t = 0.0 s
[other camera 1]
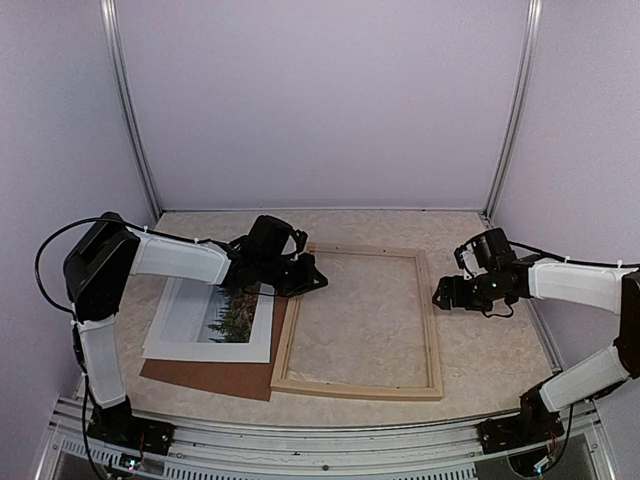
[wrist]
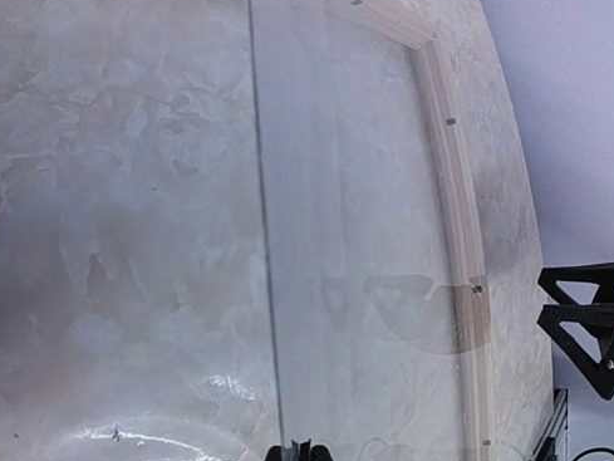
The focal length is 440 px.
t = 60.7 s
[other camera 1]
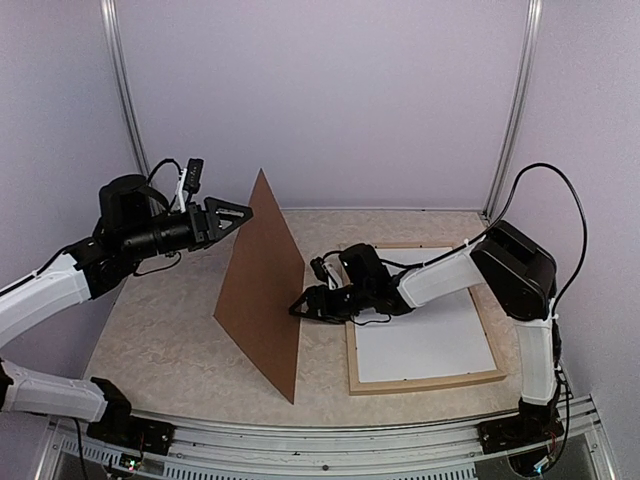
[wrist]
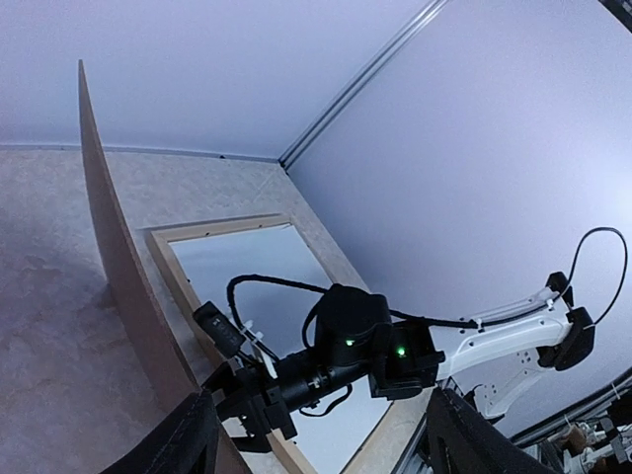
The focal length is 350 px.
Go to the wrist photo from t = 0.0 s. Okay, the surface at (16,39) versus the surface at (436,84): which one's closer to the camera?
The surface at (16,39)
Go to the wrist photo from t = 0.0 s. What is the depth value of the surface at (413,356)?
~0.261 metres
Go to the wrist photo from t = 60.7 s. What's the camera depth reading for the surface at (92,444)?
~0.250 metres
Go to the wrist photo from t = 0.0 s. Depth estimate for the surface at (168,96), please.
~0.170 metres
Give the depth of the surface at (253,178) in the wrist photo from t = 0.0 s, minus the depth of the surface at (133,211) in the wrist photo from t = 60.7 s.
-0.283 metres
